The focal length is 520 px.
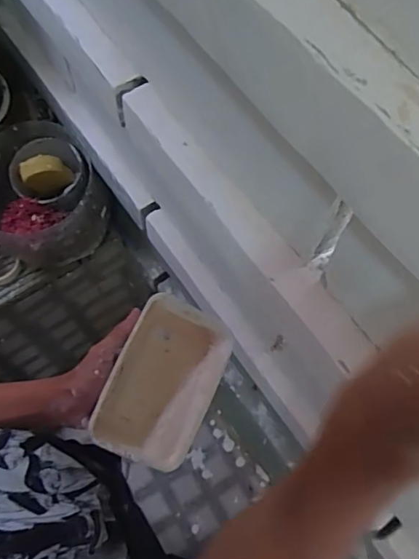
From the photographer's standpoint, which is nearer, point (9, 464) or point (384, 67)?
point (384, 67)

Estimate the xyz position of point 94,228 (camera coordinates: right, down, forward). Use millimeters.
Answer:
(-225, -100, 1034)

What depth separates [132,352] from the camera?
57.9 cm

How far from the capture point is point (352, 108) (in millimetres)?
292

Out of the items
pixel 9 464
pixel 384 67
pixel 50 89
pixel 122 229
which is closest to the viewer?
pixel 384 67

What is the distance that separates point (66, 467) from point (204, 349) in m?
0.191

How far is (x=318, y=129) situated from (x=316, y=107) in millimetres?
15

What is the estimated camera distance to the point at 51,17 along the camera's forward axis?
68.9 centimetres

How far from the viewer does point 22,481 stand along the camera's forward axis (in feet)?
1.519

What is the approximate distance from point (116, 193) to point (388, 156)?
706 millimetres

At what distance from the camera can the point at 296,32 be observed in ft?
0.985

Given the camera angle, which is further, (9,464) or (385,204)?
(9,464)

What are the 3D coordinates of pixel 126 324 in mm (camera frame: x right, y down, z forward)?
(-88, 48, 552)

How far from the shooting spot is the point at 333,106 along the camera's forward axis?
0.305 metres

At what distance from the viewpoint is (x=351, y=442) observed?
0.248m

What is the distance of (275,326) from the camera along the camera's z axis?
2.505 feet

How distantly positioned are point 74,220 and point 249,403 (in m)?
0.492

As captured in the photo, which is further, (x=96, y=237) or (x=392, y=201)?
(x=96, y=237)

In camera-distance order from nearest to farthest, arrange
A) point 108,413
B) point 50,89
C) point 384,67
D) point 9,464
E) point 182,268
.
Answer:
point 384,67, point 9,464, point 108,413, point 182,268, point 50,89

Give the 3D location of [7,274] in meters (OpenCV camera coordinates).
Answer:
(-0.417, -0.010, 1.092)

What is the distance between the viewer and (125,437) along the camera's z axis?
56.9 centimetres

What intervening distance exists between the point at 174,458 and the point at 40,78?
79.7 cm

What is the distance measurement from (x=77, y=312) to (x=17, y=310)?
194 mm
